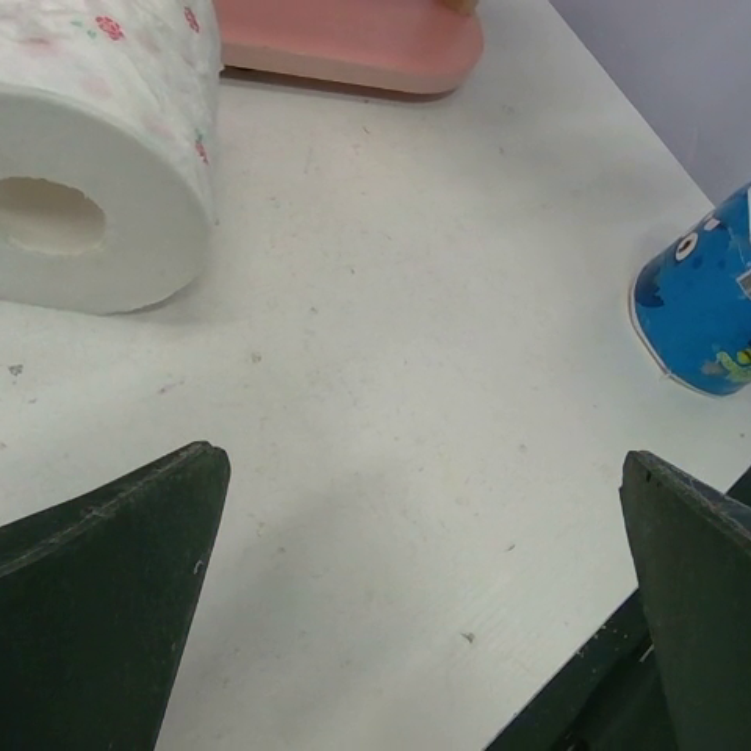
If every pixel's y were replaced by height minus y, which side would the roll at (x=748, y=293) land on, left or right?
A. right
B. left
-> A
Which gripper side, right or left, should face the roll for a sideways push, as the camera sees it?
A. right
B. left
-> A
